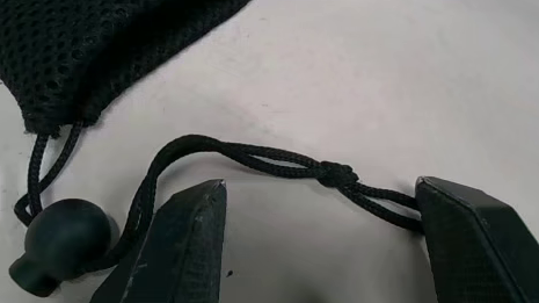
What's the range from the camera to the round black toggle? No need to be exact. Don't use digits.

three inches

